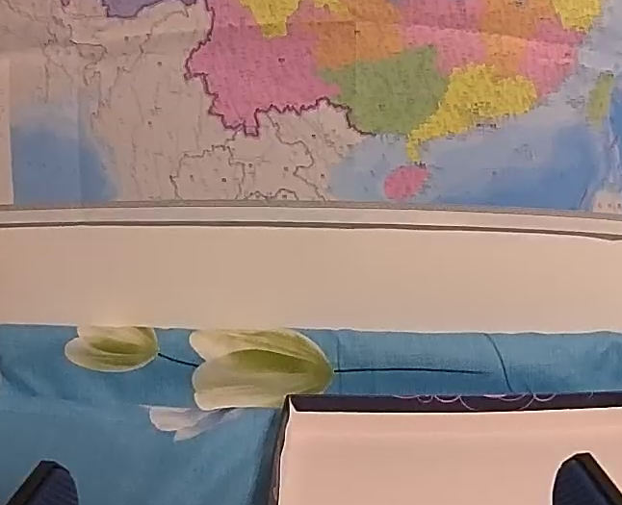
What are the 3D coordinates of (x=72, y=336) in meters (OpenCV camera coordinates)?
(-0.222, 0.075, 0.517)

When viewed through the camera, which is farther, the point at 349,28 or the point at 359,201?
the point at 359,201

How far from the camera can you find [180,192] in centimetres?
50.1

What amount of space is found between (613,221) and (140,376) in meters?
0.45

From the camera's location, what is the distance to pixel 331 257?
50.7 cm

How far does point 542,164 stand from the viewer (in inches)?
18.91

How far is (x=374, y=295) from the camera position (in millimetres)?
512

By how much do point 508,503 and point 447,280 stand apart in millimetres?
217

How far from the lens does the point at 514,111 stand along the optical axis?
471 mm

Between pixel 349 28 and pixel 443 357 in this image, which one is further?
pixel 443 357

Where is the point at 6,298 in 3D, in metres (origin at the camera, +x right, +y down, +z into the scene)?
(-0.302, 0.042, 0.531)

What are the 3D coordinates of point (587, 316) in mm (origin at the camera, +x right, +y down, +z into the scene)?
(257, 57, 506)

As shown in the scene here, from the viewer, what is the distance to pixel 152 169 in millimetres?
498

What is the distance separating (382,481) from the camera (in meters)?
0.37

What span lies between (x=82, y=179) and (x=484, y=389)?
1.317 feet

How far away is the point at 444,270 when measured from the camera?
19.88 inches

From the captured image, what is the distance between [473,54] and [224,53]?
0.675 ft

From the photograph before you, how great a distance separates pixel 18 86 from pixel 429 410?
1.491 feet

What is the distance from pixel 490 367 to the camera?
492 millimetres

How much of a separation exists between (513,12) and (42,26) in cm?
41.2

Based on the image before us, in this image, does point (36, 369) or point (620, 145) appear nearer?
point (620, 145)
